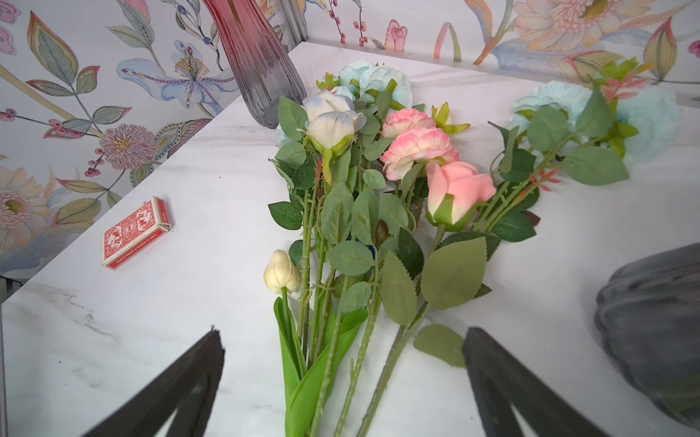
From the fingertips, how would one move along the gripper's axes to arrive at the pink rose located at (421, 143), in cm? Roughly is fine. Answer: Right by 7 cm, up by 4 cm, forward by 17 cm.
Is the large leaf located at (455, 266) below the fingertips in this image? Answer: No.
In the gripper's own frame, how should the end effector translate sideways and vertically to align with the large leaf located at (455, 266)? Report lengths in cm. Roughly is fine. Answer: Right by 10 cm, down by 5 cm.
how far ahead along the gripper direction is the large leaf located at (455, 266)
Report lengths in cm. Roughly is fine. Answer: Approximately 11 cm.
